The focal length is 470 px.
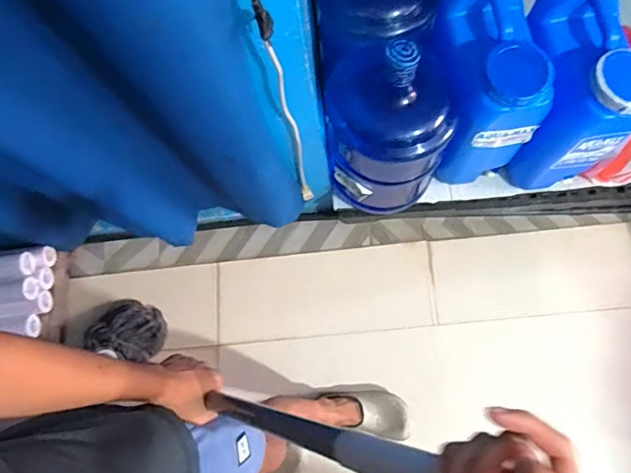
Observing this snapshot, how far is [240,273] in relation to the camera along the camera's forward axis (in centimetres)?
130.2

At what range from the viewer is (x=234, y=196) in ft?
3.44

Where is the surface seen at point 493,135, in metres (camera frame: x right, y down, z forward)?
(0.342, -0.195, 0.879)

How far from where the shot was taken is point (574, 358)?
1.22 metres

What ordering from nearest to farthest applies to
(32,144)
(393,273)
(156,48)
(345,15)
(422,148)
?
1. (156,48)
2. (32,144)
3. (422,148)
4. (345,15)
5. (393,273)

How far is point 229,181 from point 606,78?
731 millimetres

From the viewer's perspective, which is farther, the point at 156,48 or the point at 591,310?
the point at 591,310

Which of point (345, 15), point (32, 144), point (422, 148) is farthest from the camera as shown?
point (345, 15)

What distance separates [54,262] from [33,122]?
707 mm

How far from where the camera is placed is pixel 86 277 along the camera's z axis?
131.2cm

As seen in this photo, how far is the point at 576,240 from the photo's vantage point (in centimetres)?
125.0

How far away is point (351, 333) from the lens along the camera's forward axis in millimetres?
1272

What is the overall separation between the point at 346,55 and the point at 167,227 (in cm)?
54.1

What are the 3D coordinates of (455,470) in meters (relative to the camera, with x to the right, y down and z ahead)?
(0.082, 0.136, 0.280)

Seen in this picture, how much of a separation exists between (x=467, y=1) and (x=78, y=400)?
34.30 inches

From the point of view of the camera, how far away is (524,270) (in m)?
1.26

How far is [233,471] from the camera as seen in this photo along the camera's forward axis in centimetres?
63.8

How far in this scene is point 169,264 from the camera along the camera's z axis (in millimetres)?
1311

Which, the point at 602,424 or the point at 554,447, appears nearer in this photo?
the point at 554,447

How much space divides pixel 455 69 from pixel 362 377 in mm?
828

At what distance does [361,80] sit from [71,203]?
604 millimetres

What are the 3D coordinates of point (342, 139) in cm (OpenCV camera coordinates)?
(5.4, -18.7, 90.1)
